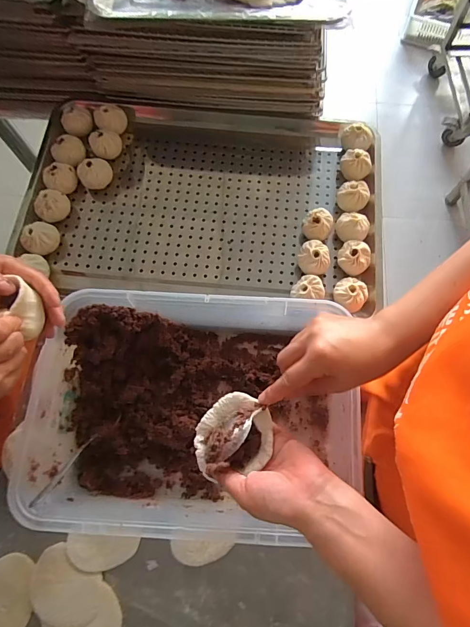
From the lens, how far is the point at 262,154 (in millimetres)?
656

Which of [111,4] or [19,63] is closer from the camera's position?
[111,4]

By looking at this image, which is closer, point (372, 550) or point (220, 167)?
point (372, 550)

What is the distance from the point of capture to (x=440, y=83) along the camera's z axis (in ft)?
5.159

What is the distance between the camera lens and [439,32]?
155.4 cm

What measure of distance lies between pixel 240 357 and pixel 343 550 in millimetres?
311

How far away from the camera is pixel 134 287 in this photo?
591mm

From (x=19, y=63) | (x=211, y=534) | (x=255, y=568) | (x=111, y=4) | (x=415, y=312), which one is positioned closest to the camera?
(x=415, y=312)

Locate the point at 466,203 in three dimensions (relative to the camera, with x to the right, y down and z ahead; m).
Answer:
(0.856, -0.408, 1.288)

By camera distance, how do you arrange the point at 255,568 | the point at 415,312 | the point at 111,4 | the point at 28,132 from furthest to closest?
1. the point at 28,132
2. the point at 111,4
3. the point at 255,568
4. the point at 415,312

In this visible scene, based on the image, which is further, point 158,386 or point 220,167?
point 220,167

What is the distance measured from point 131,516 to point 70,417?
6.04 inches

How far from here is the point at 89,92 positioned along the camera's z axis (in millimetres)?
667

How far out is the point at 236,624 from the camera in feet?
1.562

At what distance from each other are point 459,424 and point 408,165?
160.4 centimetres

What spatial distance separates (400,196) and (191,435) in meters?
1.313

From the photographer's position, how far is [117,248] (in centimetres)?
61.5

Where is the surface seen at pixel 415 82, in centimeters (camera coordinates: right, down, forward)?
(84.5, -107.9, 164.4)

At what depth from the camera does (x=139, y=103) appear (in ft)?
2.203

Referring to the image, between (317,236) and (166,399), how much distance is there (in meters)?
0.337

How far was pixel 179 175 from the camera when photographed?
64.8 centimetres

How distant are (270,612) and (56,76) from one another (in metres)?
0.867

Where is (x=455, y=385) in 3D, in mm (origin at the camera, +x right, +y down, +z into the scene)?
(142, 45, 228)
